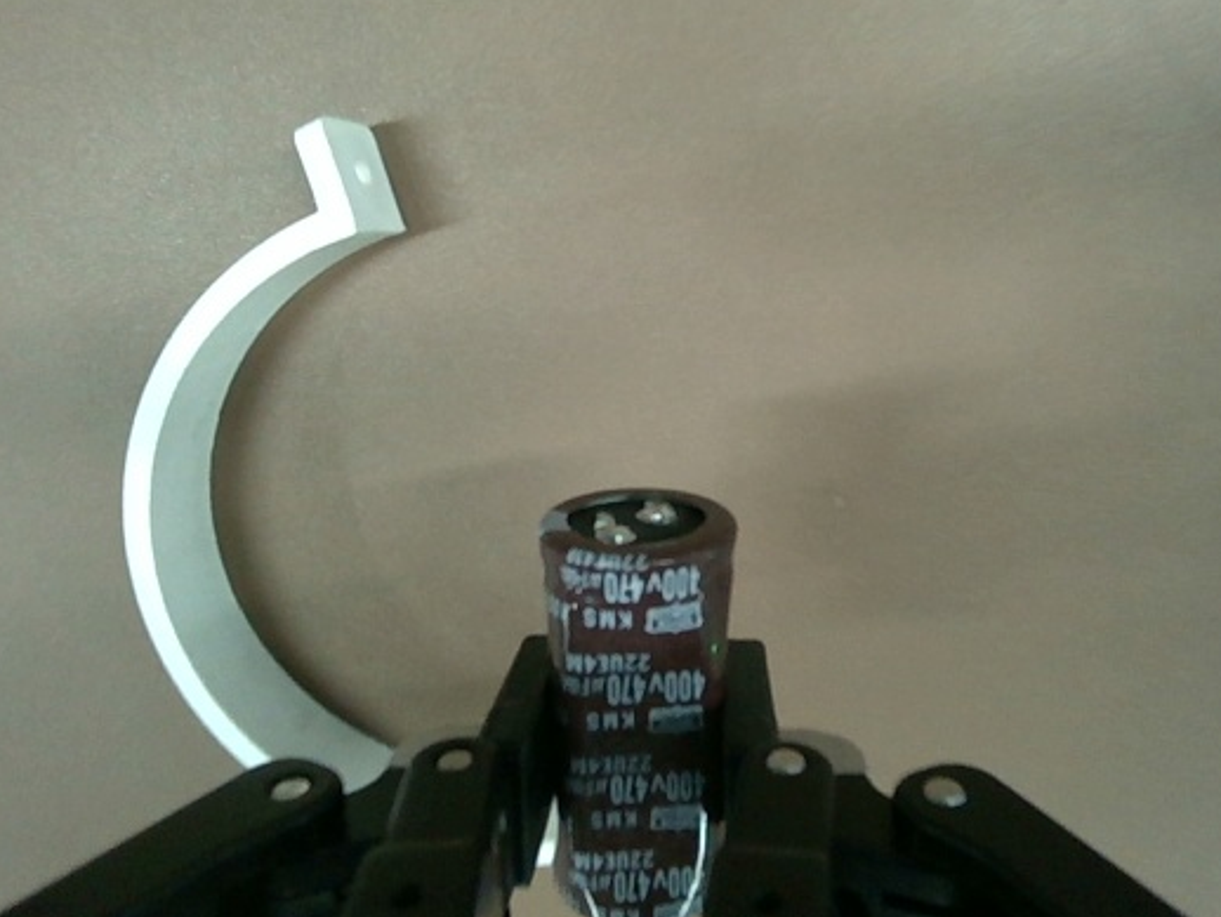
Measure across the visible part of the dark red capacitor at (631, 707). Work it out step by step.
Physical size ≈ 2.3 cm
Edge pixels: (559, 707), (720, 707)
Apparent size = 720 - 559 = 161 px
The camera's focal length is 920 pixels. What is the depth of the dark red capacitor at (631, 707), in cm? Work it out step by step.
Distance = focal length × physical size / apparent size = 920 × 2.3 / 161 = 13.1 cm
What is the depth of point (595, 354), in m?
0.22
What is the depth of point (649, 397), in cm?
22.4
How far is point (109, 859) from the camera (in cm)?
9.7
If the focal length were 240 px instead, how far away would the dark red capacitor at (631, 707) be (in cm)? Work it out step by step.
Distance = focal length × physical size / apparent size = 240 × 2.3 / 161 = 3.4 cm
